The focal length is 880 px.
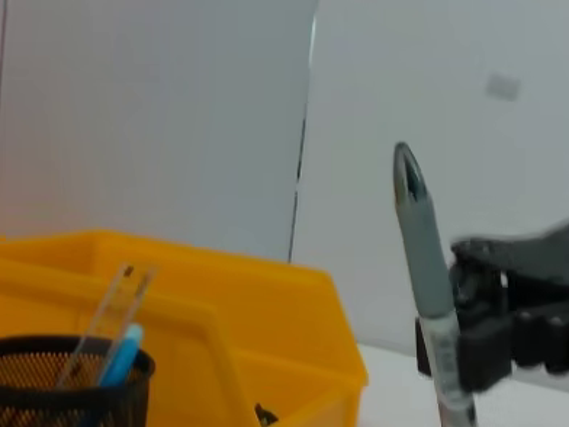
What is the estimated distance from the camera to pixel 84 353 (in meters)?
0.421

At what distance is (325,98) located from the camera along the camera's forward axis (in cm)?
89.1

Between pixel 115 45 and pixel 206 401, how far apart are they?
29.0 centimetres

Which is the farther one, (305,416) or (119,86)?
(119,86)

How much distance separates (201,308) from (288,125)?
46.0 centimetres

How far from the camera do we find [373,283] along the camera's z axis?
88.4 centimetres

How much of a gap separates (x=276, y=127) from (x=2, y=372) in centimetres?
48.8

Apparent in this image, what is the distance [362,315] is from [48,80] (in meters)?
0.433

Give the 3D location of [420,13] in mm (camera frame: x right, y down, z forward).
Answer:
(131, -194, 845)

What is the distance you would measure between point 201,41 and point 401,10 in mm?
231

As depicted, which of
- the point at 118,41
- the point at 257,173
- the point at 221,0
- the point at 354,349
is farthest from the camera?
the point at 257,173

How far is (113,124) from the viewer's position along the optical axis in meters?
0.641

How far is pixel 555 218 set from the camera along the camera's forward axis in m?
0.805

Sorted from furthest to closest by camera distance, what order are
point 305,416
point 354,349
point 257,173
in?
point 257,173 > point 354,349 > point 305,416

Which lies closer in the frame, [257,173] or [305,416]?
[305,416]

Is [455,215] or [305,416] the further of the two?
[455,215]

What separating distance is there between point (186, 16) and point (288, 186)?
25.3 centimetres

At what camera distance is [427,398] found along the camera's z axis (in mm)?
734

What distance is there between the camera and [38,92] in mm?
571

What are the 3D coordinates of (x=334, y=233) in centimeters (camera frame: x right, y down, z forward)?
(5.1, 2.0, 89.8)

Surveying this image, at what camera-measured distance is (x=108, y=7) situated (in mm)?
616

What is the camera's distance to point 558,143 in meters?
0.800

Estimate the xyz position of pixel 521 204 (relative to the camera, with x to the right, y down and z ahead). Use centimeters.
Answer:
(22.1, -0.9, 81.7)
